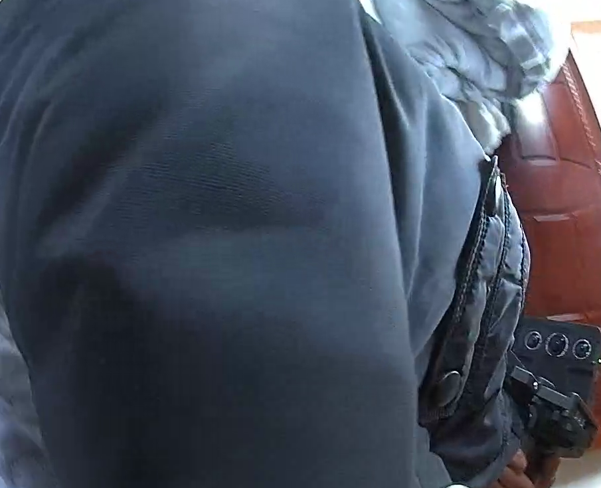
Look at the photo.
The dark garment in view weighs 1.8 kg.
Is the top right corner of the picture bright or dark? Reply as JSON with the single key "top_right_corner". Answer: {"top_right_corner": "bright"}
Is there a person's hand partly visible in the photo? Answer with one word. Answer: Yes
What's the range from the camera to the surface at (107, 471)? Tell me briefly. Answer: The surface at (107, 471) sits 2.2 inches from the camera.
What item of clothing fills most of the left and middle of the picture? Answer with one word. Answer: Jacket
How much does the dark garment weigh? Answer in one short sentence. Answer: The dark garment weighs 1.8 kg.
Can you tell how far the surface at (239, 419) is from the camera? Use a full sentence. Answer: Relative to the camera, the surface at (239, 419) sits at a depth of 2.2 inches.
how far away is the red-brown door @ (573, 232) from the camera in this shot
Use a full sentence. Answer: Measured from the camera, the red-brown door @ (573, 232) is 47.6 inches away.
